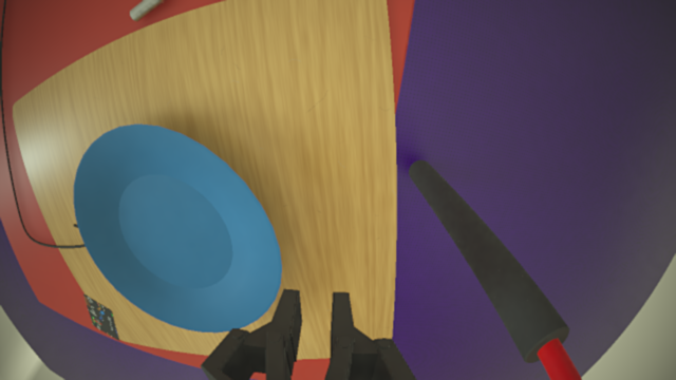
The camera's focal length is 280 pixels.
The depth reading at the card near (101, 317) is twenty-seven centimetres.
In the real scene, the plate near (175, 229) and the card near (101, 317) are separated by twenty-six centimetres, point to point.
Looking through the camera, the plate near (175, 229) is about twenty-one centimetres away.
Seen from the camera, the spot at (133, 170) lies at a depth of eighteen centimetres.
